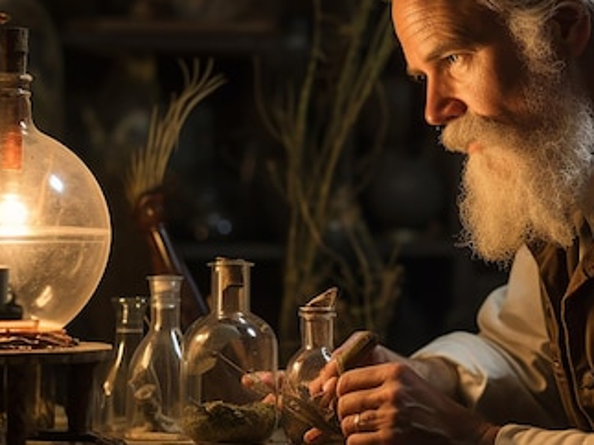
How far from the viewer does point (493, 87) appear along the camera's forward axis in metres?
2.49

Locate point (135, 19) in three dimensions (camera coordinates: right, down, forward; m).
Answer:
(-0.41, -0.51, 4.83)

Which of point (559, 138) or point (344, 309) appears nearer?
point (559, 138)

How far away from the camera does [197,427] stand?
2.23m

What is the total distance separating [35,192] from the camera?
217cm

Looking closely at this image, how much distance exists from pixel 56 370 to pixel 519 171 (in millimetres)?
670

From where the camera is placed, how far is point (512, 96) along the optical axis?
98.1 inches

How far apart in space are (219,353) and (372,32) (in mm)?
2722

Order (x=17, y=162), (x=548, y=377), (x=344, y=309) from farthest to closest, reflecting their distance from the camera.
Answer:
1. (x=344, y=309)
2. (x=548, y=377)
3. (x=17, y=162)

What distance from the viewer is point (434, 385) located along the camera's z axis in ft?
8.37

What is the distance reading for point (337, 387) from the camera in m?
2.25

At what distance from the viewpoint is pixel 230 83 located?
16.8 ft

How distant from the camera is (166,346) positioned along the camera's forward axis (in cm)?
234

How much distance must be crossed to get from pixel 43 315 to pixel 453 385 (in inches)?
25.9

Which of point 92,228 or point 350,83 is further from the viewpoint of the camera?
point 350,83

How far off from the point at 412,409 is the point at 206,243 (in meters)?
2.64

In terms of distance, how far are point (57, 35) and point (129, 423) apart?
2.43m

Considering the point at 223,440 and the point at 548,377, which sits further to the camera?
the point at 548,377

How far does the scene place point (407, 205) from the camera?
4.87m

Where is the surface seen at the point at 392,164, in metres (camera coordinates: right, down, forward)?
(0.25, -0.15, 4.89)

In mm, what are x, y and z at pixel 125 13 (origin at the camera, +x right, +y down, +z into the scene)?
(-439, -537, 4914)

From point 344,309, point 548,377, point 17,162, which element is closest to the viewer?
point 17,162

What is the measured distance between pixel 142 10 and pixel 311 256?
1206mm
